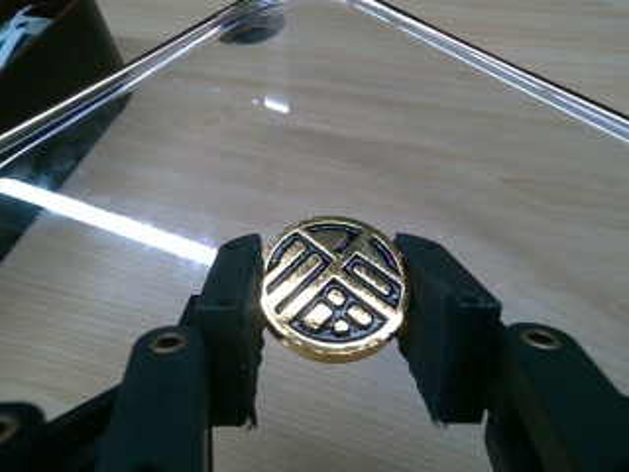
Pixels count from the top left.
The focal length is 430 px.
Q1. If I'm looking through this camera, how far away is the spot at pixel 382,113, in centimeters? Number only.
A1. 24.1

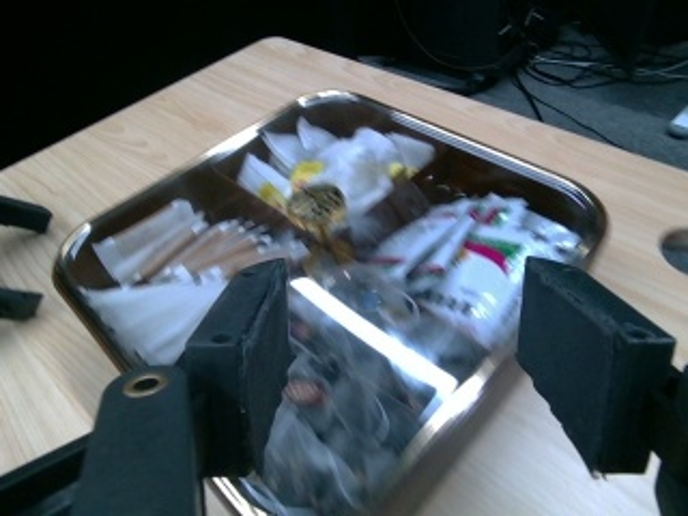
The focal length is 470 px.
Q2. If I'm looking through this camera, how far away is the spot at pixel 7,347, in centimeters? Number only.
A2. 32.5

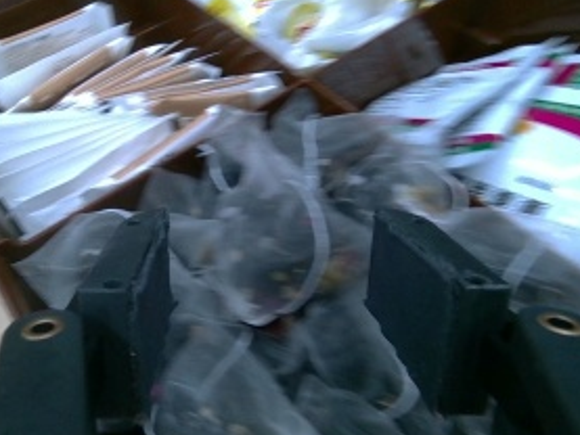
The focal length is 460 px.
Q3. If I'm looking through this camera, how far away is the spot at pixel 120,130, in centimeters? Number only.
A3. 15.6

